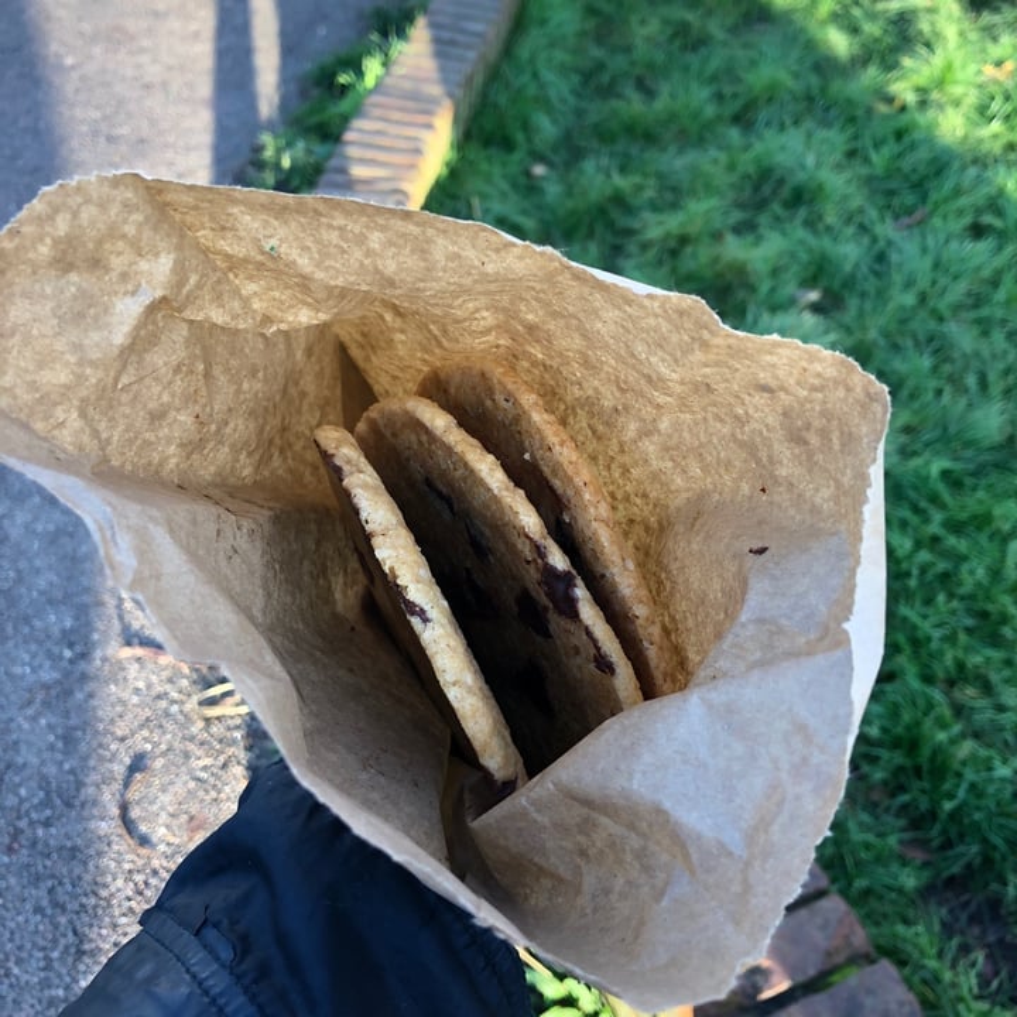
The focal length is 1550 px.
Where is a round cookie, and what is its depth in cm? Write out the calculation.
Position in the image: (500, 579)
Edges: (393, 399), (591, 729)
Apparent span = √((591 - 393)² + (729 - 399)²) = 385 px
Actual span ≈ 8.8 cm
Distance from the camera = focal length · actual span / apparent span = 1550 · 8.8 / 385 = 35.4 cm
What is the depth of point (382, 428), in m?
0.36
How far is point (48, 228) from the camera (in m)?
0.29
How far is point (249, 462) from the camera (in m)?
0.35
